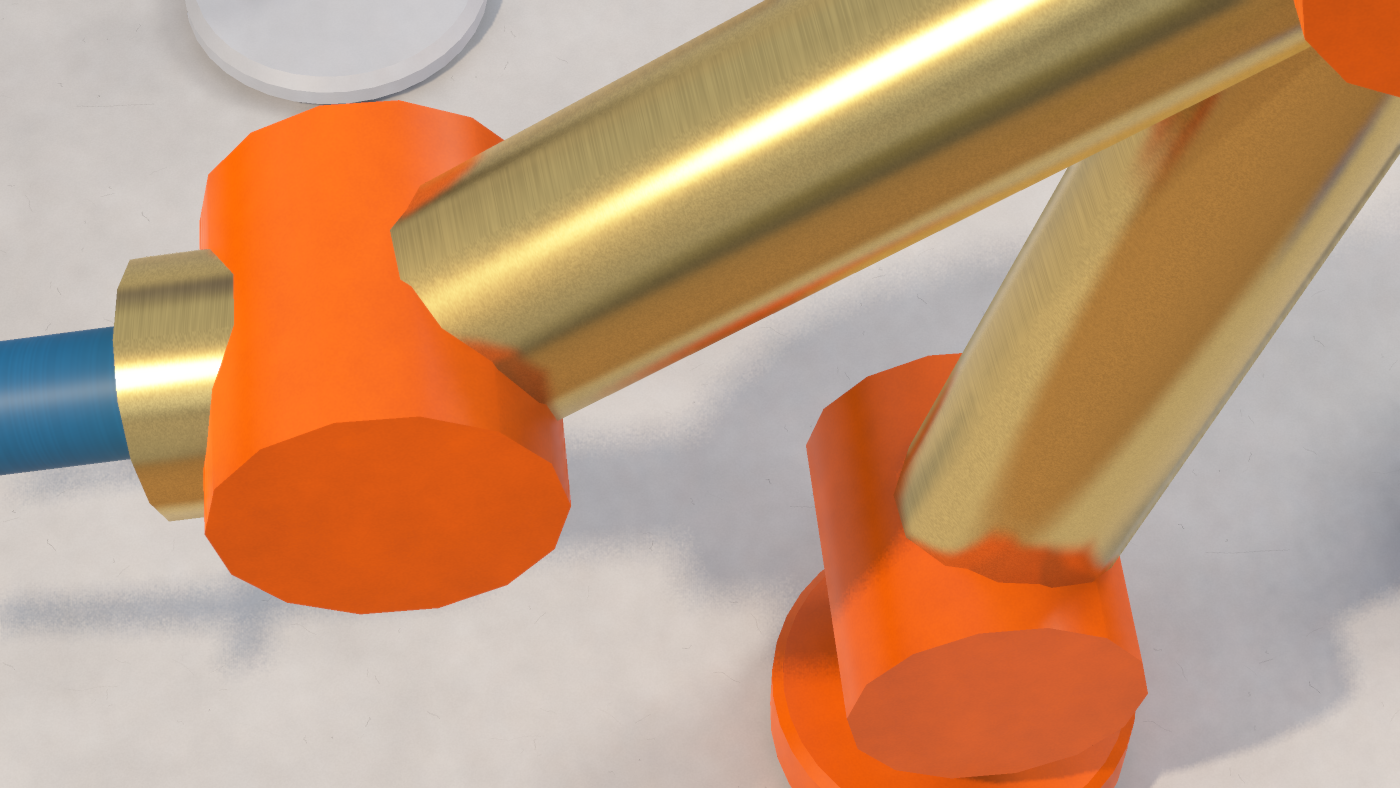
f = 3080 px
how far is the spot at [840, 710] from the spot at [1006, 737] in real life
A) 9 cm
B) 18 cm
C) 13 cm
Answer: A)
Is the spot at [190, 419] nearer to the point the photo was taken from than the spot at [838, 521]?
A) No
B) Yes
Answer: B)
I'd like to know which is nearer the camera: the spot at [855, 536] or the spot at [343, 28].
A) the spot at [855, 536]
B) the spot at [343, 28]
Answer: A)
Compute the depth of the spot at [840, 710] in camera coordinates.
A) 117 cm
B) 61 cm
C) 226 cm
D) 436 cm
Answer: A)
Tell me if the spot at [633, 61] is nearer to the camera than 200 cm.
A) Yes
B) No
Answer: A)
